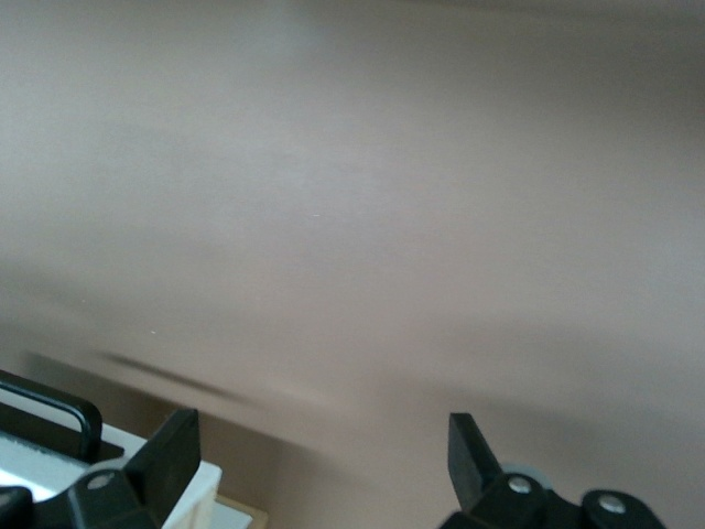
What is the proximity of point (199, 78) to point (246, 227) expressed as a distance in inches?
6.22

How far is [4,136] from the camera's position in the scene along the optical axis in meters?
0.49

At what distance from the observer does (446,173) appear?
376 mm

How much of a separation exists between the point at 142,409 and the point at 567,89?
519 millimetres

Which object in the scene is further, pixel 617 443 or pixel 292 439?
pixel 292 439

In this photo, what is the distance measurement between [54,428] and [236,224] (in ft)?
0.73

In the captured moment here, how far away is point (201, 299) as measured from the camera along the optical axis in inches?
17.17

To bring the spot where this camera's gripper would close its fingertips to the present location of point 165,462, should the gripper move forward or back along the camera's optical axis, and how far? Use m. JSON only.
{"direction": "back", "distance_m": 0.040}

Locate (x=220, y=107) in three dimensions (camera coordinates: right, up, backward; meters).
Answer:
(-0.134, 0.158, -0.421)

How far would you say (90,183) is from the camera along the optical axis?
0.46 meters

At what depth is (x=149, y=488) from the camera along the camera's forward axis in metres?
0.12

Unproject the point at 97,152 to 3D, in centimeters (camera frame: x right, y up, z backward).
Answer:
(-28.0, 12.3, -45.8)

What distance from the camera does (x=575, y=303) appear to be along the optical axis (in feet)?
1.17

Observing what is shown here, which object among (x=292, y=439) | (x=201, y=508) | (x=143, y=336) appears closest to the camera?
(x=201, y=508)

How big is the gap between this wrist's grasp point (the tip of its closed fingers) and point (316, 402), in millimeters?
260

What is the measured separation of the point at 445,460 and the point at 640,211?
10.67 inches

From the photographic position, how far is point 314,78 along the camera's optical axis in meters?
0.40

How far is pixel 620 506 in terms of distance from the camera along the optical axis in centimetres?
9.3

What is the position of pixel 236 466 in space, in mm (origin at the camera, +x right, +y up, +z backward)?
(-122, -206, -435)

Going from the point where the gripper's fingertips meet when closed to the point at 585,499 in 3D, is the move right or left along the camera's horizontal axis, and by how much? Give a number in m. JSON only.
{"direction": "right", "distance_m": 0.064}

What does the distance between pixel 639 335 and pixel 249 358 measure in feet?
1.15

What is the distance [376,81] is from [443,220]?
0.464 feet

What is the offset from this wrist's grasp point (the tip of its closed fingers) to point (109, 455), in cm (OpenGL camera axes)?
(-15.9, -7.2, -12.9)

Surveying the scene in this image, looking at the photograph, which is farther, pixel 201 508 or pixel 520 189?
pixel 520 189

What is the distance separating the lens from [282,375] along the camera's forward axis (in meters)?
0.42

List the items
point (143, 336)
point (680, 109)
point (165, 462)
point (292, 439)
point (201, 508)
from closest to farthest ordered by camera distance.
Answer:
point (165, 462) < point (201, 508) < point (680, 109) < point (292, 439) < point (143, 336)

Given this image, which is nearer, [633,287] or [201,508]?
[201,508]
